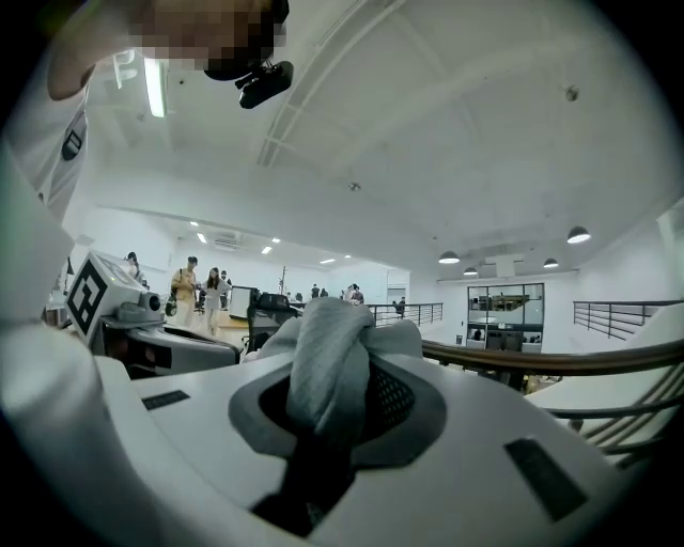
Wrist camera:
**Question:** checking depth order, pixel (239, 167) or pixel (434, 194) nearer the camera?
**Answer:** pixel (239, 167)

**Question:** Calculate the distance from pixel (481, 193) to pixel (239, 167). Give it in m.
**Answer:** 4.70

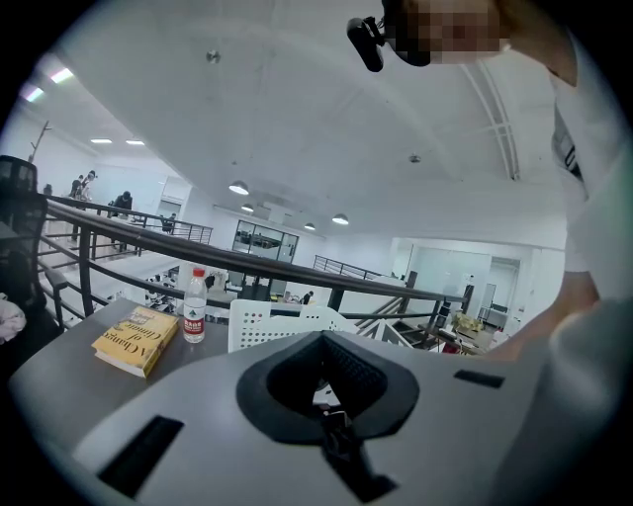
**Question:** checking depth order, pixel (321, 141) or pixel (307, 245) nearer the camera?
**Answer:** pixel (321, 141)

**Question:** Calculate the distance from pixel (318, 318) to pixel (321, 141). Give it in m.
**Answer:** 3.40

